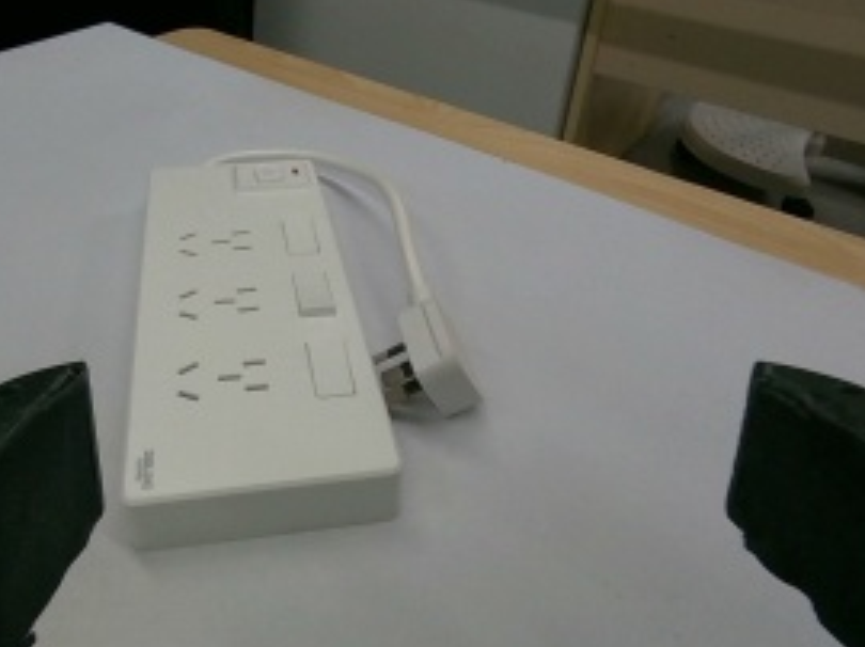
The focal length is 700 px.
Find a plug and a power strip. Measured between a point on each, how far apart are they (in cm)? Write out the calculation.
Plug: at (421, 366), depth ≈ 24.3 cm
Power strip: at (261, 440), depth ≈ 22.1 cm
Gap across the image ≈ 5.8 cm
Depth gap = 24.3 - 22.1 = 2.2 cm
Distance = sqrt(gap across the image^2 + depth gap^2) = sqrt(5.8^2 + 2.2^2) = 6.2 cm
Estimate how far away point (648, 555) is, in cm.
22.0
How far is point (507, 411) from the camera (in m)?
0.268
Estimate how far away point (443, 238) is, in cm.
36.1
